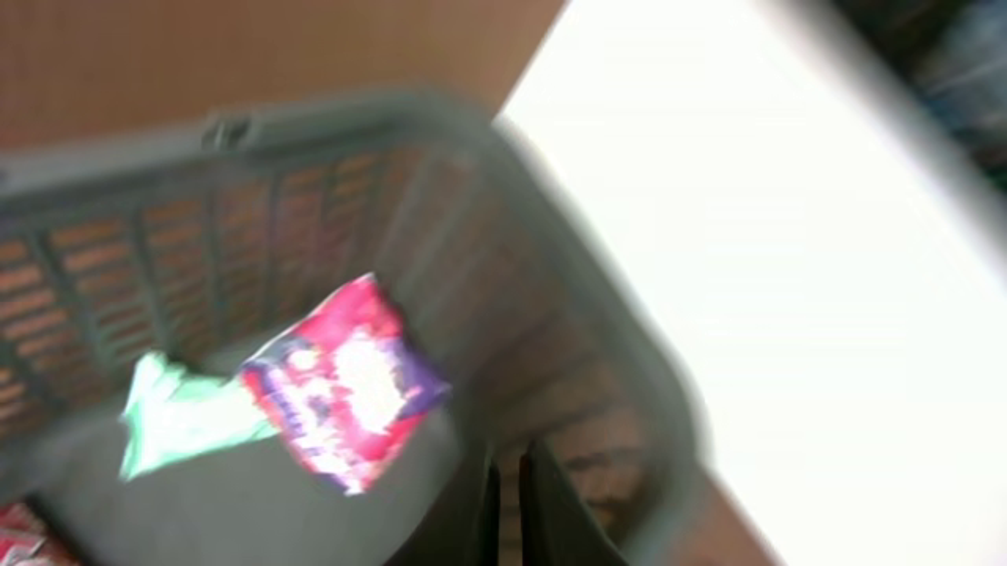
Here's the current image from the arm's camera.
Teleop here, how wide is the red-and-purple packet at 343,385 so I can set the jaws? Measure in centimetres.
12.0
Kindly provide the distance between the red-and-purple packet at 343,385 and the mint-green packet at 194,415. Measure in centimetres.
10.6
